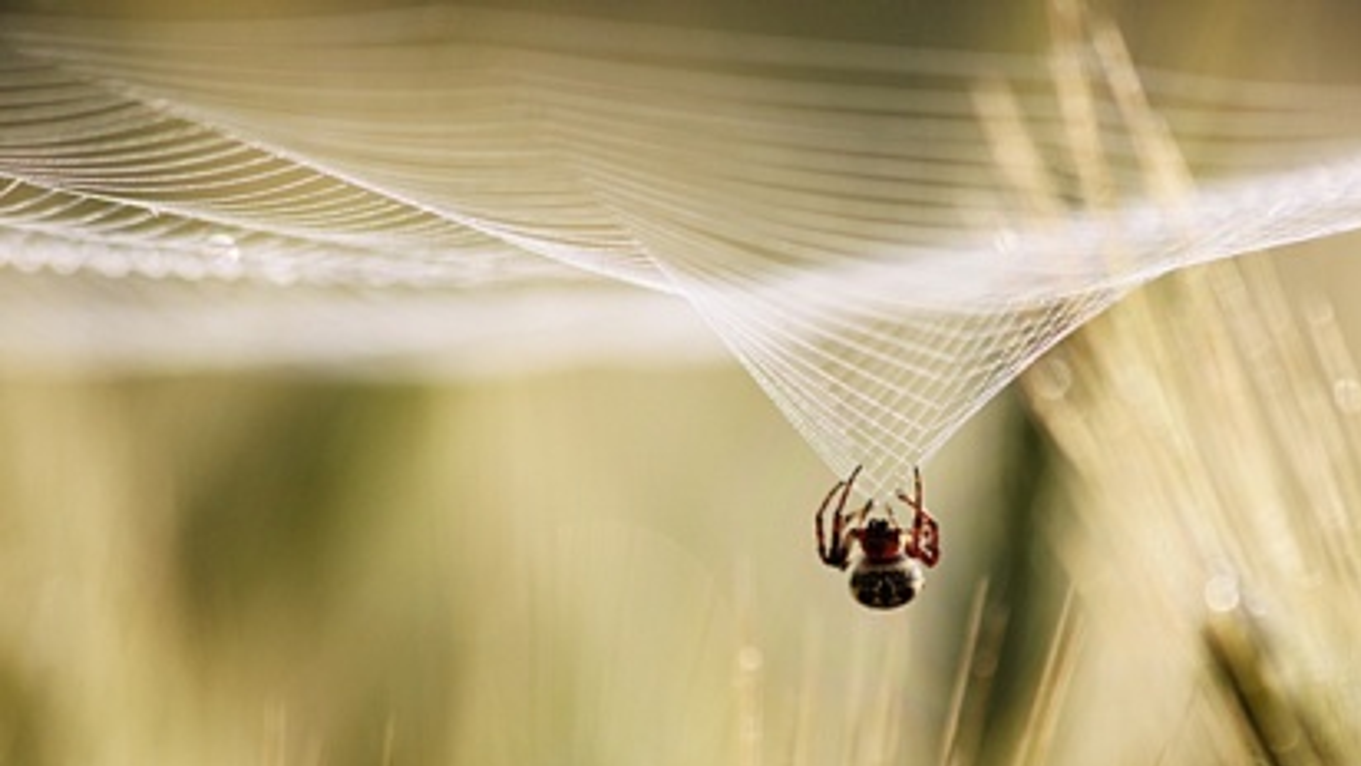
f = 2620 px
Find the depth of the spider. A rough figure will do.
Answer:
25 cm
Please report the distance between the lens and point column 107, row 562. A rough figure will do.
Answer:
26 cm
Distance between the spider @ column 880, row 546 and point column 431, row 549 please
A rough figure will do.
Answer:
5 cm
Could you estimate how far point column 110, row 414 is from the camera? A rough figure will do.
Answer:
27 cm
How far is point column 441, row 652 from where the picture was taken? A rough figure will do.
Answer:
26 cm
Give me the range from the camera to point column 431, row 549. A rough figure will do.
Answer:
27 cm
What is the direct line distance between point column 110, row 414 and point column 441, row 652? A rough figure will do.
Answer:
5 cm
